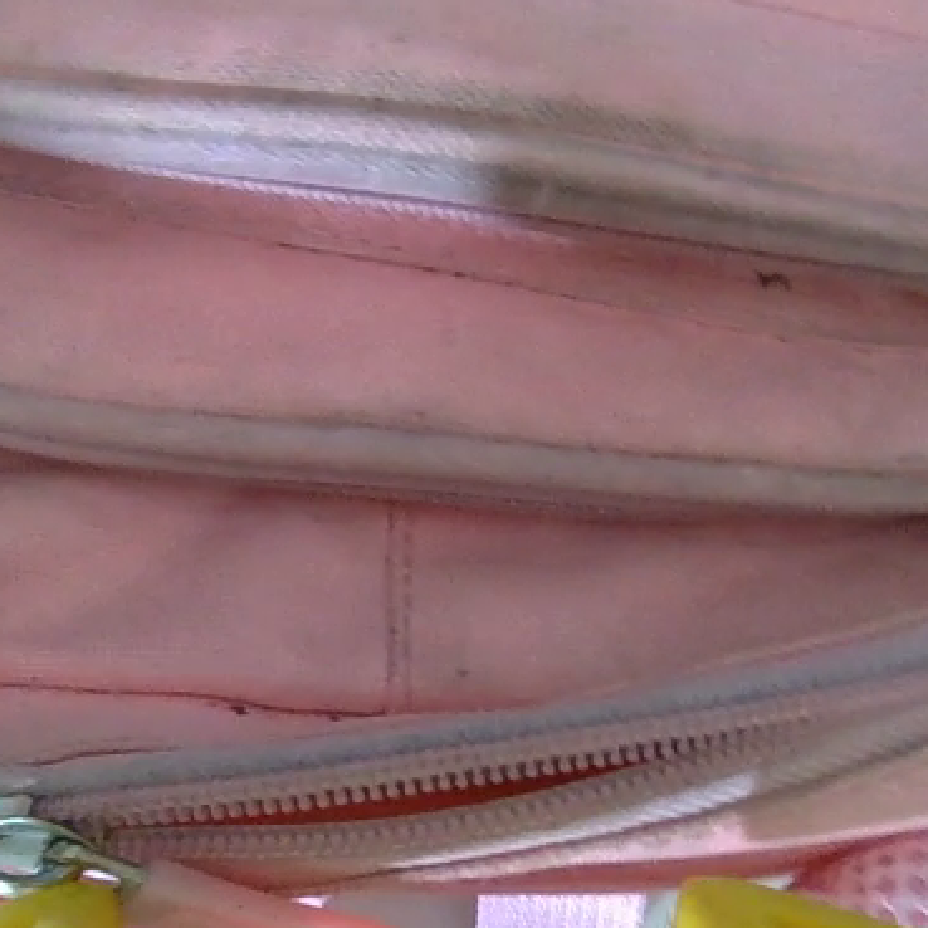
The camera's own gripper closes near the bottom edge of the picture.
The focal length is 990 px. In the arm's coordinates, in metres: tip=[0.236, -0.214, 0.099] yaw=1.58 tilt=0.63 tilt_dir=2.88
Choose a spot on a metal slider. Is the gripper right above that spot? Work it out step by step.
Metal slider: pixel (21, 846)
Where the gripper would land: (369, 894)
Offset right in the picture ≈ -0.036 m
Offset up in the picture ≈ 0.006 m
Picture right, in the arm's axes = (cos(yaw), sin(yaw)) = (cos(1.58), sin(1.58)) = (-0.009, 1.000)
Picture up, in the arm's axes = (-sin(yaw), cos(yaw)) = (-1.000, -0.009)
Move = offset right · picture right + offset up · picture up = -0.036 · (-0.009, 1.000) + 0.006 · (-1.000, -0.009) = (-0.006, -0.036) m
Target = tip + move = (0.236, -0.214) + (-0.006, -0.036) = (0.230, -0.250) m
Distance to move = √((-0.006)² + (-0.036)²) = 0.036 m
Lined up (within 0.02 m)? 0.036 ≥ 0.02, so no
